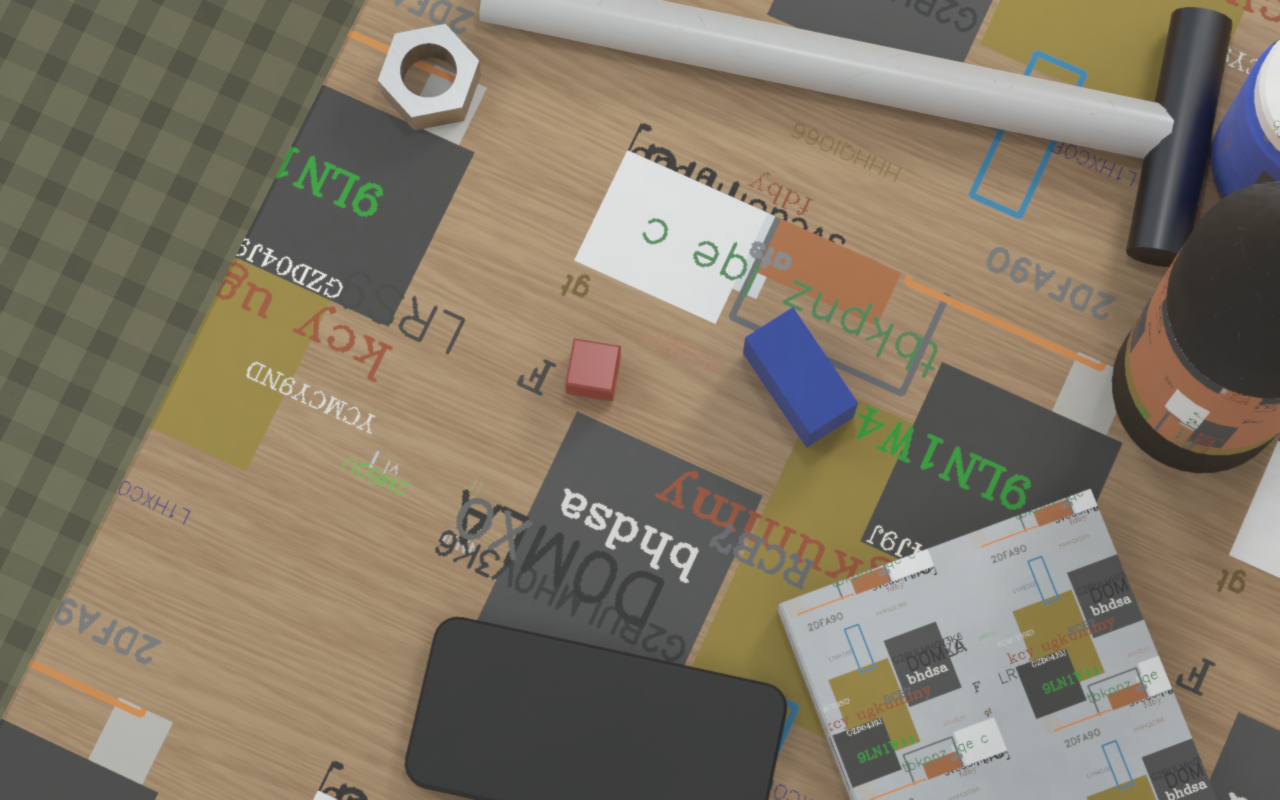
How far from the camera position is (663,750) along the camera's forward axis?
4.507 ft

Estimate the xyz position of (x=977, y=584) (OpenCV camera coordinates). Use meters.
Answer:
(0.141, 0.077, 1.380)

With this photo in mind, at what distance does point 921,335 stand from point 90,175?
1056 millimetres

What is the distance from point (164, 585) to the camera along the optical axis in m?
1.397

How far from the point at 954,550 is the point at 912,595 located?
0.086 ft

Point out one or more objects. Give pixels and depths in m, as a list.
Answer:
- hammer (944, 88): 1.418 m
- nut (418, 50): 1.433 m

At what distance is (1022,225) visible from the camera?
1431 mm

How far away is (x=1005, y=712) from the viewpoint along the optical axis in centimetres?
136.9

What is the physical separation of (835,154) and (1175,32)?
0.512 feet

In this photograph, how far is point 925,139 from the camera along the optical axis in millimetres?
1439

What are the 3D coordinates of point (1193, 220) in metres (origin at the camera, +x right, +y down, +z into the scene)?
(0.237, -0.077, 1.411)

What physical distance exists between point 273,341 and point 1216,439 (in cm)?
40.2

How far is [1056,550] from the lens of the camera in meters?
1.383

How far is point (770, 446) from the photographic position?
141.0cm

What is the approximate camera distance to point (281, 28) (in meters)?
2.358
